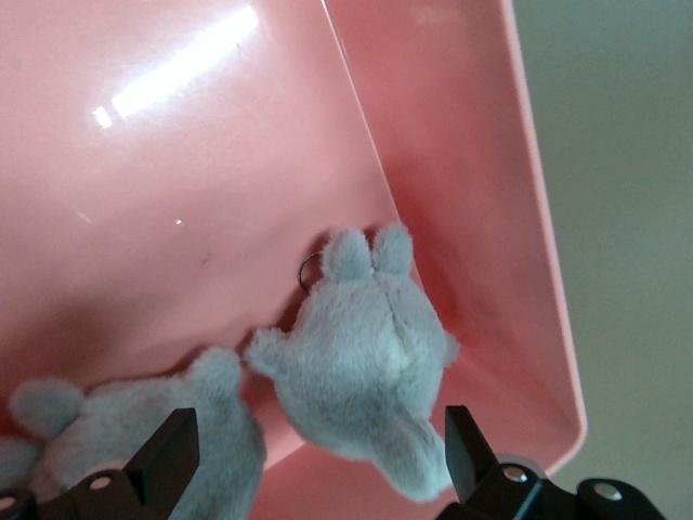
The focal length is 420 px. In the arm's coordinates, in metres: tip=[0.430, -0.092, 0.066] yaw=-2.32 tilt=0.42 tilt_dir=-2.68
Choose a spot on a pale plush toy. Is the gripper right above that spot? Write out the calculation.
Pale plush toy: pixel (360, 363)
Where the gripper would land: (301, 381)
Gap right in the image ≈ 0.023 m
Gap up in the image ≈ 0.010 m
Image right, in the arm's axes = (cos(yaw), sin(yaw)) = (cos(-2.32), sin(-2.32)) = (-0.681, -0.732)
Image up, in the arm's axes = (-sin(yaw), cos(yaw)) = (0.732, -0.681)
Move = gap right · image right + gap up · image up = 0.023 · (-0.681, -0.732) + 0.010 · (0.732, -0.681) = (-0.008, -0.024) m
Goal = tip + move = (0.430, -0.092) + (-0.008, -0.024) = (0.422, -0.116) m
Distance to move = √((-0.008)² + (-0.024)²) = 0.025 m
Lined up (within 0.02 m)? 0.025 ≥ 0.02, so no
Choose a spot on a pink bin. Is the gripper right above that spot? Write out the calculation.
Pink bin: pixel (188, 143)
Where the gripper would land: (301, 381)
Gap right in the image ≈ -0.034 m
Gap up in the image ≈ 0.103 m
Image right, in the arm's axes = (cos(yaw), sin(yaw)) = (cos(-2.32), sin(-2.32)) = (-0.681, -0.732)
Image up, in the arm's axes = (-sin(yaw), cos(yaw)) = (0.732, -0.681)
Move = gap right · image right + gap up · image up = -0.034 · (-0.681, -0.732) + 0.103 · (0.732, -0.681) = (0.099, -0.045) m
Goal = tip + move = (0.430, -0.092) + (0.099, -0.045) = (0.529, -0.137) m
Distance to move = √(0.099² + (-0.045)²) = 0.109 m
Lined up (within 0.02 m)? 0.109 ≥ 0.02, so no
